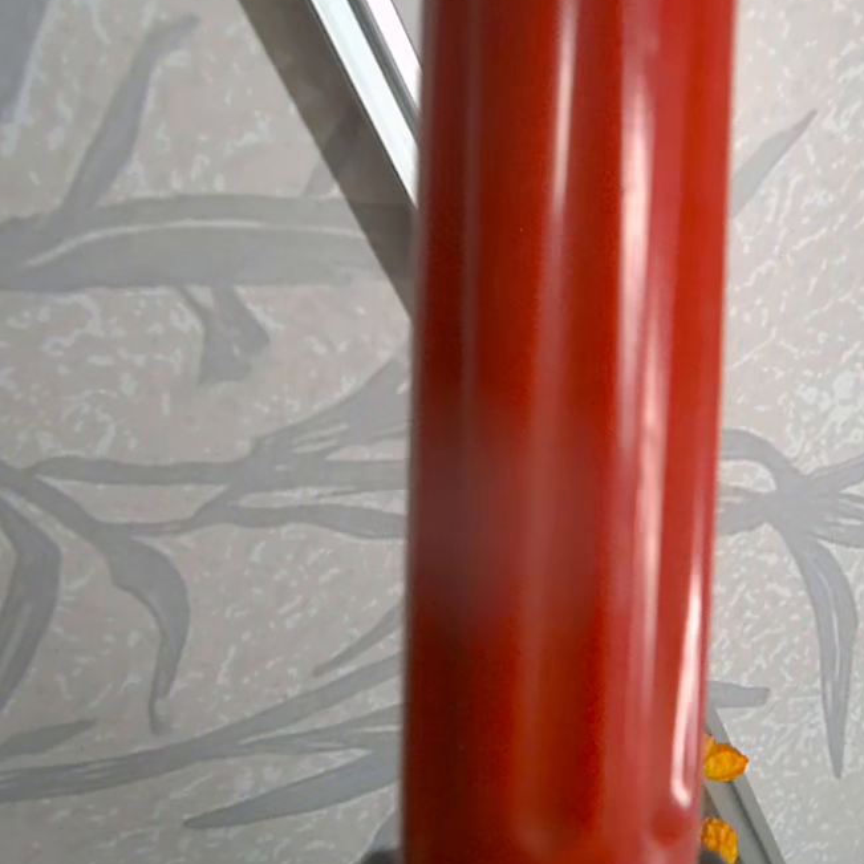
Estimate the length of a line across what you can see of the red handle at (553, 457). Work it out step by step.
Actual span ≈ 2.3 cm
Endpoints: (413, 453), (715, 463)
Apparent span = √((715 − 413)² + (463 − 453)²) = 302 px
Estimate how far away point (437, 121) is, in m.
0.065
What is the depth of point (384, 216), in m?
0.430
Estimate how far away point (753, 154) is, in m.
0.488
